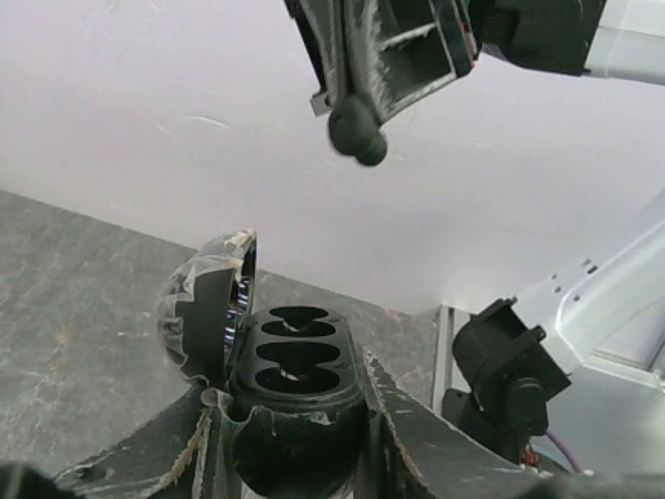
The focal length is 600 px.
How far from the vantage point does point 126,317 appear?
63.4 centimetres

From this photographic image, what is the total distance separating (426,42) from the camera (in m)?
0.262

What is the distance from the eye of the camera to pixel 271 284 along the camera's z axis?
30.70 inches

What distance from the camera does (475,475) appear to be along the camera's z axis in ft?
0.241

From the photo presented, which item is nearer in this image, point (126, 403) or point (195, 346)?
point (195, 346)

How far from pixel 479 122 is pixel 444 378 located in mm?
308

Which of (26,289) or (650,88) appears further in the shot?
(650,88)

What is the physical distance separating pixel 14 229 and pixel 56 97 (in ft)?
0.672

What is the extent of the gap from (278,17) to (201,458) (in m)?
0.728

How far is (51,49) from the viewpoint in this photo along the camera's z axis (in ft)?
2.653

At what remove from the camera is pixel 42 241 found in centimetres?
73.6

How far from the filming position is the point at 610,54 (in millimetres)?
364

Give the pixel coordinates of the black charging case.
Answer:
[295,369]

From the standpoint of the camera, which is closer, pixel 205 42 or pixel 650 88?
pixel 650 88

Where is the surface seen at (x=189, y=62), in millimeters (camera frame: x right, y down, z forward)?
(-184, -241, 780)

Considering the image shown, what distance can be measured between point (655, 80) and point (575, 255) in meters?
0.418

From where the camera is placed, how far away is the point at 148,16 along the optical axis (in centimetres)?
76.9

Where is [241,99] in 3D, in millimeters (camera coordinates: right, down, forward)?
(-117, -193, 782)
